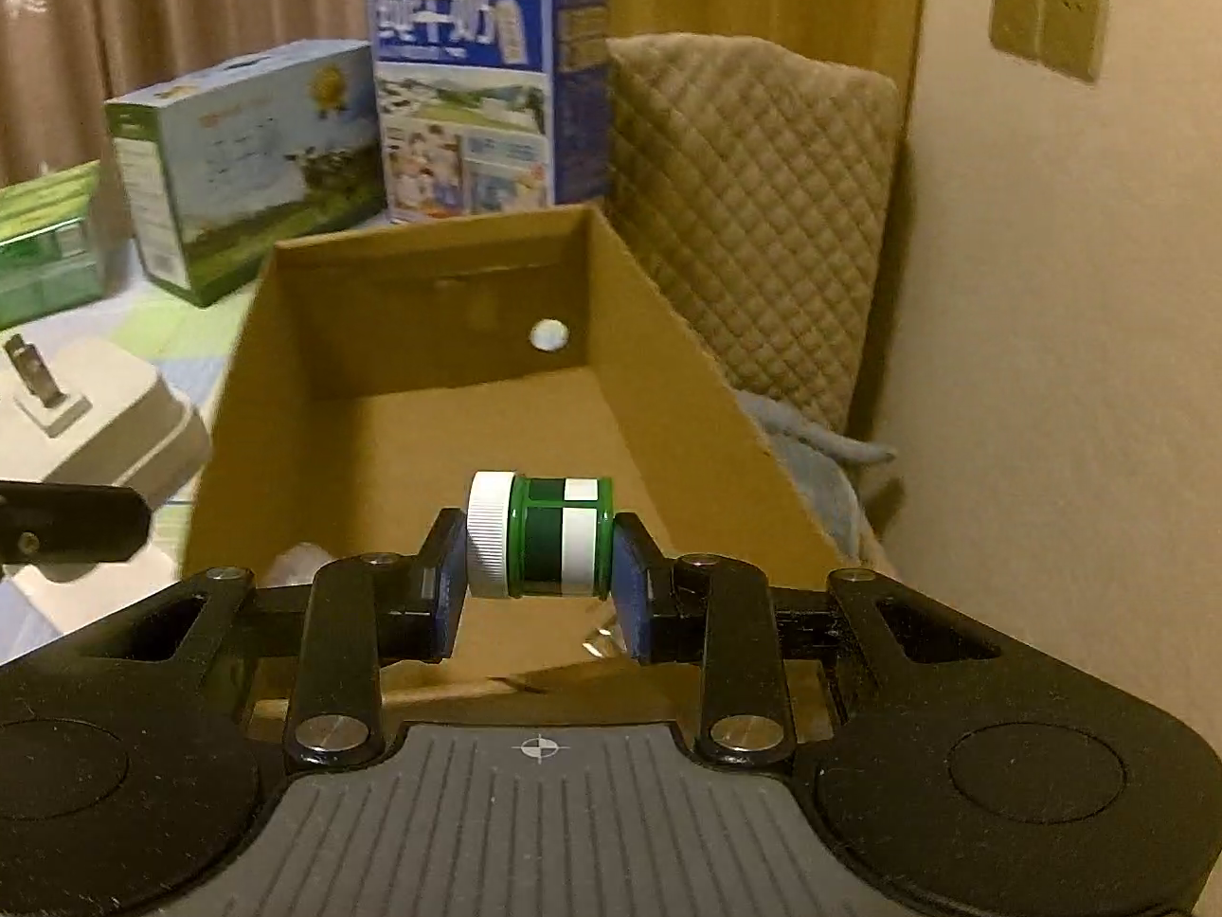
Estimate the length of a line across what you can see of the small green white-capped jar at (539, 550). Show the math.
Real size ≈ 2.4 cm
Endpoints: (539, 477), (539, 595)
Size in the image = 595 − 477 = 118 px
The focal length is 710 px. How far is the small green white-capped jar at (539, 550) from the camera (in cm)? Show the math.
Distance from the camera = focal length × real size / size in the image = 710 × 2.4 / 118 = 14.4 cm
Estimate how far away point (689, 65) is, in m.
0.692
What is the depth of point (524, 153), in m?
0.622
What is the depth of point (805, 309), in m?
0.815
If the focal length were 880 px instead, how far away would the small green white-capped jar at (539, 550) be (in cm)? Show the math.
Distance from the camera = focal length × real size / size in the image = 880 × 2.4 / 118 = 17.9 cm
